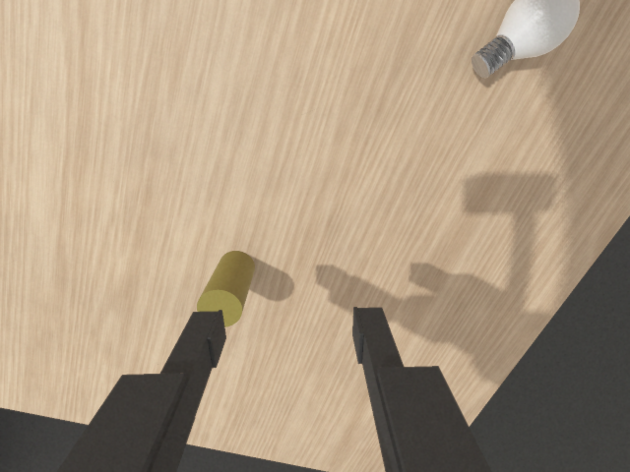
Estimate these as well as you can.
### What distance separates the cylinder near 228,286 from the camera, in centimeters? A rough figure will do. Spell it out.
twenty-one centimetres

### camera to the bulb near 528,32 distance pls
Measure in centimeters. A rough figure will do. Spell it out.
eighteen centimetres

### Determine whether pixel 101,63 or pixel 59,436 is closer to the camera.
pixel 101,63

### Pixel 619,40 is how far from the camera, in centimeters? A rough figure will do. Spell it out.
twenty-one centimetres

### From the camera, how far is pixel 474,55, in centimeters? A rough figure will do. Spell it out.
nineteen centimetres

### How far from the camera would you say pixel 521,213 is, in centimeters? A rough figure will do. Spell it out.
twenty-five centimetres

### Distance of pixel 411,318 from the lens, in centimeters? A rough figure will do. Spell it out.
twenty-nine centimetres

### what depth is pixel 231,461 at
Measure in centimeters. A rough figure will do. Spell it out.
one hundred forty-nine centimetres

